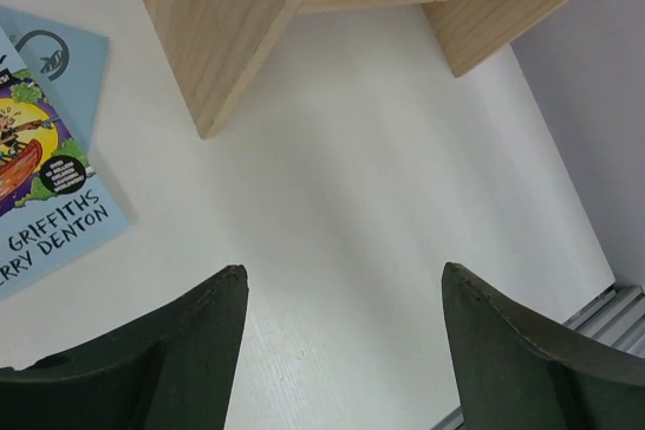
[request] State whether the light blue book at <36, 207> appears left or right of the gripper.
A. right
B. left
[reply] B
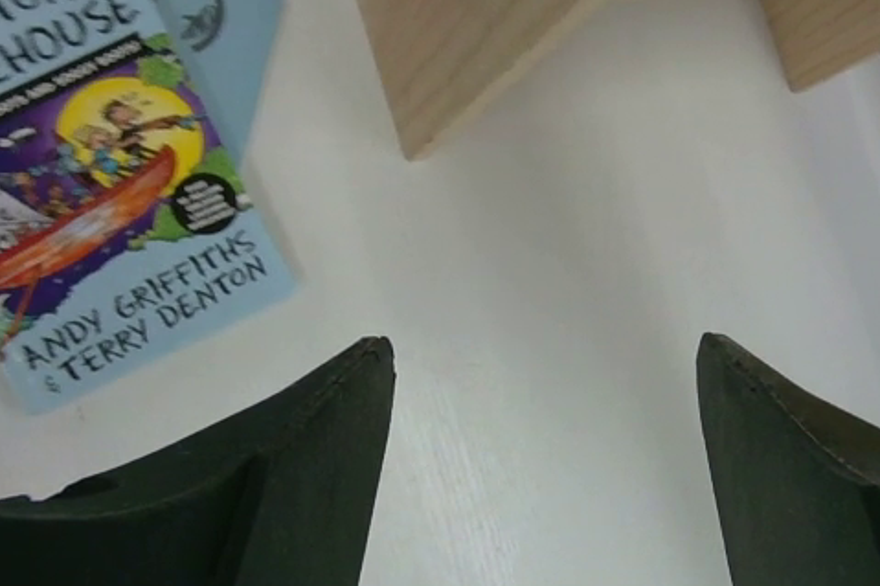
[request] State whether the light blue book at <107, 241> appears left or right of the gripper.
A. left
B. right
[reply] A
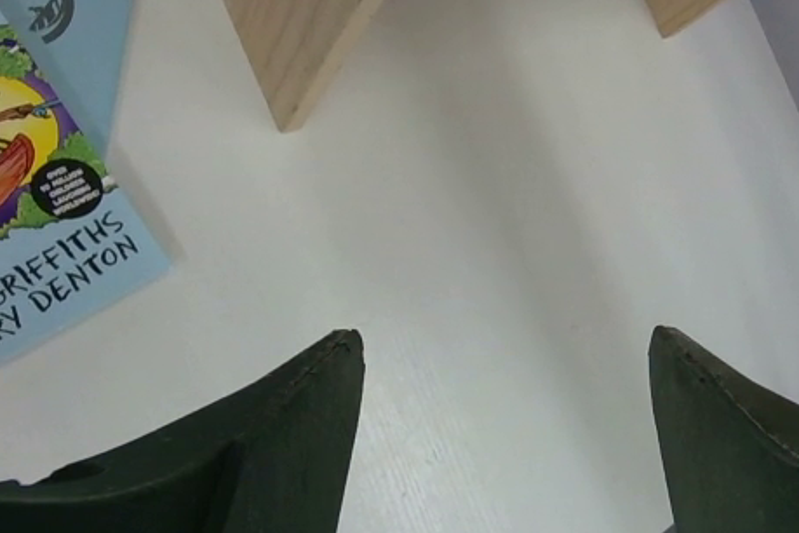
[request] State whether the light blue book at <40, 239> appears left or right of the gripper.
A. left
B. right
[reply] A
